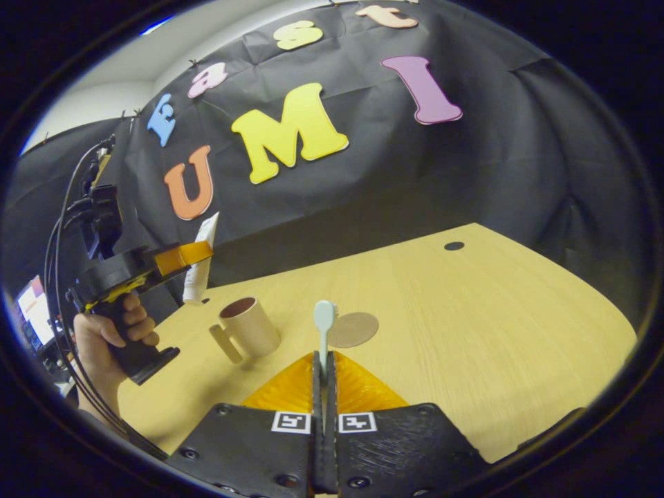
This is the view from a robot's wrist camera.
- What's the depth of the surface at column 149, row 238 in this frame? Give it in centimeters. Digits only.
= 96.2
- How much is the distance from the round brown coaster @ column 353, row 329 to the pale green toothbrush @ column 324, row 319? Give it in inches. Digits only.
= 8.9
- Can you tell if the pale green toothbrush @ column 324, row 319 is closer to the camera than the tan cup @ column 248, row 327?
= Yep
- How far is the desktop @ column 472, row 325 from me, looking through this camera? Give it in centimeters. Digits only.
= 24.0
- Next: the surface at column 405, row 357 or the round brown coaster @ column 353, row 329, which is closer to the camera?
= surface at column 405, row 357
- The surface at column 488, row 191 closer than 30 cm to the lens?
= Nope
